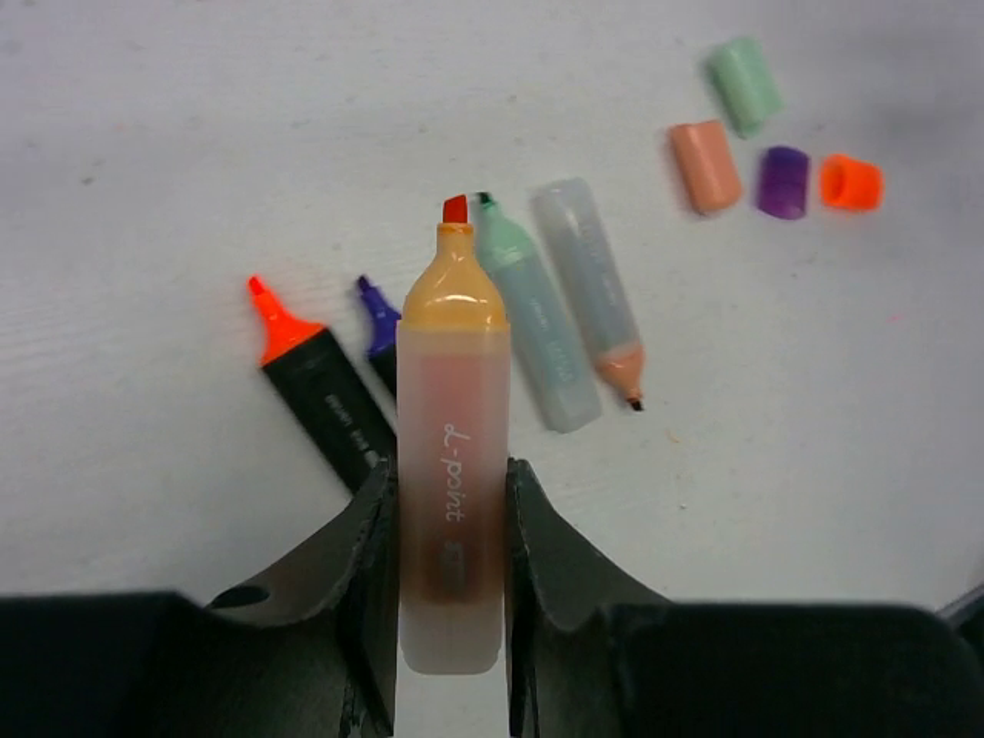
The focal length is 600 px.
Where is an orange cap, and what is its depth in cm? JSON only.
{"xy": [852, 185], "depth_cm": 31.7}
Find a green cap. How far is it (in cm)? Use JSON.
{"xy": [740, 73], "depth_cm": 28.6}
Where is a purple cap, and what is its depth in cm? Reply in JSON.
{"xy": [784, 177], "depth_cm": 29.8}
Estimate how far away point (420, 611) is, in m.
0.123
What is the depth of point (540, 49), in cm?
26.1
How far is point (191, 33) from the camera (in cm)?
20.7
